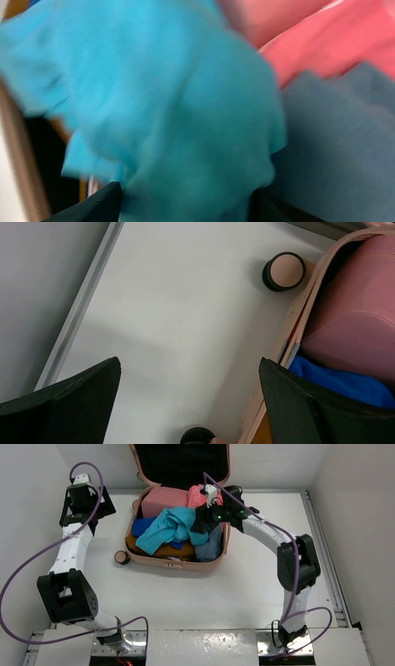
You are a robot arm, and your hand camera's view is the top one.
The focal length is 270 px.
lateral correction for the blurred turquoise cloth located at (169, 120): 0.2 in to the left
the blurred turquoise cloth located at (169, 120) camera distance: 4.6 in
